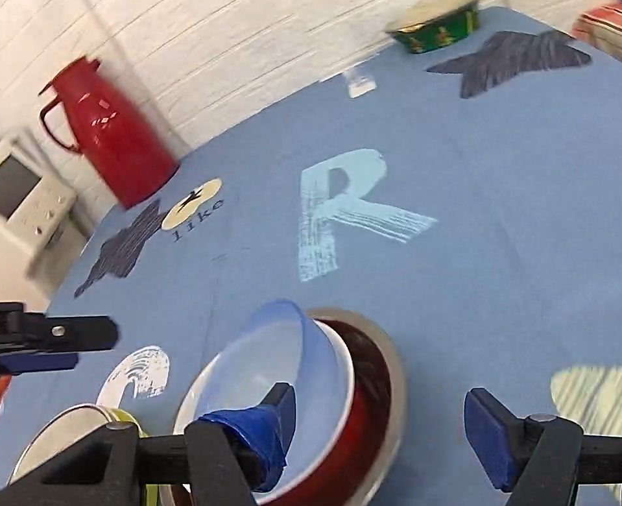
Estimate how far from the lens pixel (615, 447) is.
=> 2.9 in
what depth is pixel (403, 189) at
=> 16.1 in
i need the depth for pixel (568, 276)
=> 9.8 in
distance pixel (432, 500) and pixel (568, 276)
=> 5.8 in
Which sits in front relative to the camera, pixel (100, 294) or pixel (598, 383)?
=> pixel (598, 383)
